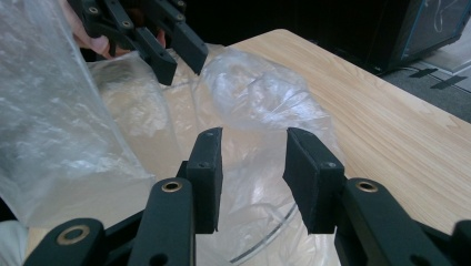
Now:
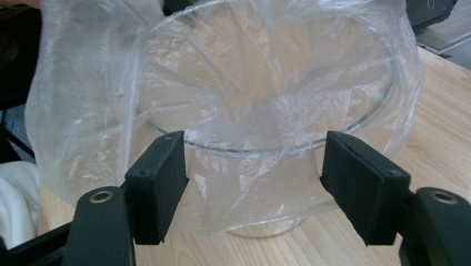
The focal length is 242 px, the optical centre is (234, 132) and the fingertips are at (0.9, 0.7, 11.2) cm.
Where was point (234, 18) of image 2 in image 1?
[193, 103]
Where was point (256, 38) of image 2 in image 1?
[207, 122]
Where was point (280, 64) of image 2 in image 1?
[233, 145]
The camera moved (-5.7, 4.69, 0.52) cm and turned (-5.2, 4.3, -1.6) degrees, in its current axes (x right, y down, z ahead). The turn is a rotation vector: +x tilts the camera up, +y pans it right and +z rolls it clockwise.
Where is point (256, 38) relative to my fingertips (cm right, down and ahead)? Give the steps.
In image 1: (207, 122)
Lens distortion: small
With the camera's turn undone = (207, 122) rotated by (5.2, -4.3, 1.6) degrees = (189, 99)
Parallax in x = 189 − 256 = -67 px
Pixels from centre = 189 − 234 = -45 px
Depth = (focal length × move right − pixels from centre × move ahead) ÷ parallax = (242 × (-5.7) − (-45) × 0.52) ÷ (-67) = (-1379.4 − (-23.4)) ÷ (-67) = -1356 ÷ (-67) = 20.2 cm
Right of the camera = (x − centre x) × depth ÷ focal length = (256 − 234) × 20.2 ÷ 242 = 1.8 cm
Down from the camera = (y − centre y) × depth ÷ focal length = (38 − 132) × 20.2 ÷ 242 = -7.8 cm
From the fingertips = (right, down, depth) − fingertips = (1.8, -7.8, 20.2) − (0.9, 0.7, 11.2) = (0.9, -8.5, 9.0) cm
Between the fingers? no
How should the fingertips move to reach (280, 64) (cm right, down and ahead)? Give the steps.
In image 1: (233, 145)
Lens distortion: small
With the camera's turn undone = (233, 145) rotated by (5.2, -4.3, 1.6) degrees = (215, 123)
Parallax in x = 215 − 280 = -65 px
Pixels from centre = 215 − 234 = -19 px
Depth = (focal length × move right − pixels from centre × move ahead) ÷ parallax = (242 × (-5.7) − (-19) × 0.52) ÷ (-65) = (-1379.4 − (-9.88)) ÷ (-65) = -1369.52 ÷ (-65) = 21.1 cm
Right of the camera = (x − centre x) × depth ÷ focal length = (280 − 234) × 21.1 ÷ 242 = 4.0 cm
Down from the camera = (y − centre y) × depth ÷ focal length = (64 − 132) × 21.1 ÷ 242 = -5.9 cm
From the fingertips = (right, down, depth) − fingertips = (4.0, -5.9, 21.1) − (0.9, 0.7, 11.2) = (3.1, -6.6, 9.9) cm
Between the fingers? no
